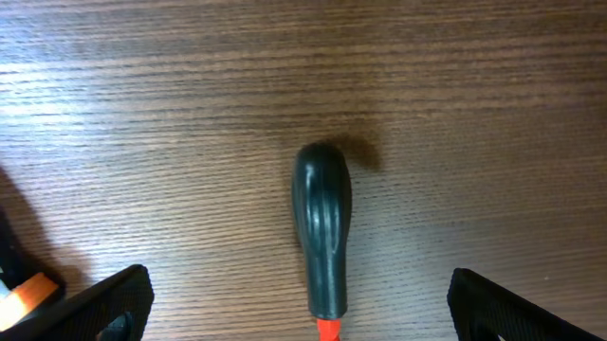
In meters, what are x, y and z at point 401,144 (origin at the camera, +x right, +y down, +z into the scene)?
(0.042, -0.010, 0.127)

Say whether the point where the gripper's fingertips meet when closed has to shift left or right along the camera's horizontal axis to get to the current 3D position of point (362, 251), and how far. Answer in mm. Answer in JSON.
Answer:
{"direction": "right", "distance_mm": 29}

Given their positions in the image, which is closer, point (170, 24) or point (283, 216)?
point (170, 24)

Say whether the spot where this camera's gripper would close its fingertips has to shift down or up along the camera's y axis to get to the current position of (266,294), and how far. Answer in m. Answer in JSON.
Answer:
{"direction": "down", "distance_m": 0.026}

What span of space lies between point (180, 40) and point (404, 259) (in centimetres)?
13.3

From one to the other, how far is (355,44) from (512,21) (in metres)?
0.06

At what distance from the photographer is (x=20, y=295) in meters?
0.13

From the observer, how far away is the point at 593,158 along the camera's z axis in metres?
0.13

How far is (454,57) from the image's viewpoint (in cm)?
11.7

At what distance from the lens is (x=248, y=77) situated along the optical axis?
0.388 ft

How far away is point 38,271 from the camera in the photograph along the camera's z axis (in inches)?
5.68

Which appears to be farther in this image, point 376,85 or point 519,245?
point 519,245

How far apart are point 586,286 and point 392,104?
0.450 feet

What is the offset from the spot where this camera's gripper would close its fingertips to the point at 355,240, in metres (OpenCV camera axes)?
(0.025, -0.002, 0.046)

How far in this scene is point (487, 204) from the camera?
0.446 ft

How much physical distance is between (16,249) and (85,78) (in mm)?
89

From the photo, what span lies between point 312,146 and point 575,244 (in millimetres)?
135

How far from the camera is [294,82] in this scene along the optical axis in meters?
0.12

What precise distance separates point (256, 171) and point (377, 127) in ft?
0.17

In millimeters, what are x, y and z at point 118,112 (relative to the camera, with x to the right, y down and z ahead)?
(-73, -23, 122)

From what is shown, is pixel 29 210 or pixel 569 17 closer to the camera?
pixel 569 17

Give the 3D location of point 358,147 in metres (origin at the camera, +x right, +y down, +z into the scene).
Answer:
(0.024, -0.009, 0.127)

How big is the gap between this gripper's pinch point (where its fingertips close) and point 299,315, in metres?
0.07

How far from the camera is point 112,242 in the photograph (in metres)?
0.14

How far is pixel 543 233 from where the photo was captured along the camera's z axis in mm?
141
